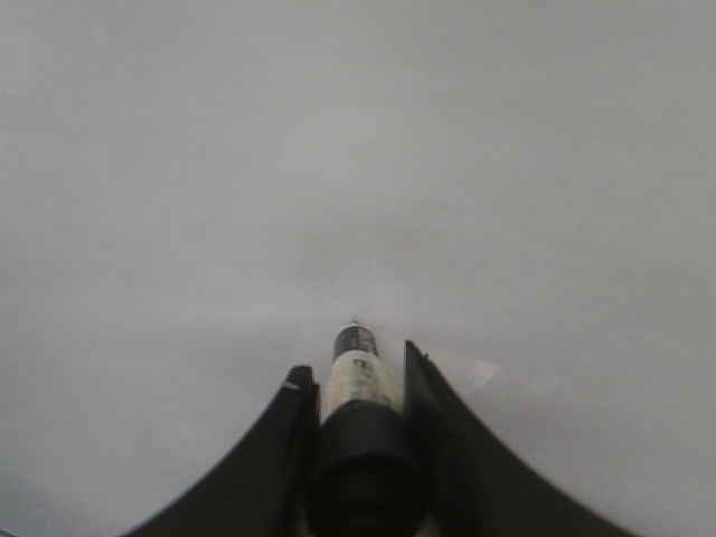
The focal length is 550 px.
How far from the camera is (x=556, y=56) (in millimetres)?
164

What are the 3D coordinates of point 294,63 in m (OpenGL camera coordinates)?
(-0.021, 0.066, -0.191)

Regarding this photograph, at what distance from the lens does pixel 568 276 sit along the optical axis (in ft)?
0.612

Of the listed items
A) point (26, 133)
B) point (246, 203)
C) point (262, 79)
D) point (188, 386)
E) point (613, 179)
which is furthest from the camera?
point (188, 386)

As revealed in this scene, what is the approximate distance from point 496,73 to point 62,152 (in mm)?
182

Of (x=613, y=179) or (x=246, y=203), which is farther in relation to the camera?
(x=246, y=203)

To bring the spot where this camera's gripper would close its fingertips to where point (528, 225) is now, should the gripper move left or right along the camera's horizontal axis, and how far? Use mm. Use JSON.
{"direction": "right", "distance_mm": 55}

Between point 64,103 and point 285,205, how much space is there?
10.3cm

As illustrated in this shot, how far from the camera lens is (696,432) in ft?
0.633

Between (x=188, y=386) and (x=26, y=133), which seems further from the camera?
(x=188, y=386)

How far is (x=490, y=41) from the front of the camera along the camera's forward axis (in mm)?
169

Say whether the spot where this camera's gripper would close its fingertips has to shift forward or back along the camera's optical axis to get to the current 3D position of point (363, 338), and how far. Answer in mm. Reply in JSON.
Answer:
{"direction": "forward", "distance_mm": 85}

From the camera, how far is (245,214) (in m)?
0.220

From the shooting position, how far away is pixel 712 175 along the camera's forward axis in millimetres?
162

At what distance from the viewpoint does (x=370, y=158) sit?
19.4 centimetres

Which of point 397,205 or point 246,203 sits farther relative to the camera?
point 246,203

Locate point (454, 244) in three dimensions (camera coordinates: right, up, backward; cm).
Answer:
(3.6, 0.4, -19.6)

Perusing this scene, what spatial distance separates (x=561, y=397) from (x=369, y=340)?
74 millimetres

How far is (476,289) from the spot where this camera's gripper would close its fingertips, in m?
0.095

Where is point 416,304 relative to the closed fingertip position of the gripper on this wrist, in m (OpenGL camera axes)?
(0.021, 0.013, -0.094)

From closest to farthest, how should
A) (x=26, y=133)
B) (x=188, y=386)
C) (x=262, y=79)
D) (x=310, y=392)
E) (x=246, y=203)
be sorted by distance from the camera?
(x=310, y=392) → (x=262, y=79) → (x=246, y=203) → (x=26, y=133) → (x=188, y=386)

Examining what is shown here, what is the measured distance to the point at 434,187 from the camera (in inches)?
7.50

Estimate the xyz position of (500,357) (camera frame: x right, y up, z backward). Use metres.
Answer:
(0.055, -0.038, -0.207)

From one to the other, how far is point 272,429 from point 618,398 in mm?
157

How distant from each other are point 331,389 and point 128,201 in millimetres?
170

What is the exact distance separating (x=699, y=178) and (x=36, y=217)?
267 mm

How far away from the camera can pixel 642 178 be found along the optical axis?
0.552ft
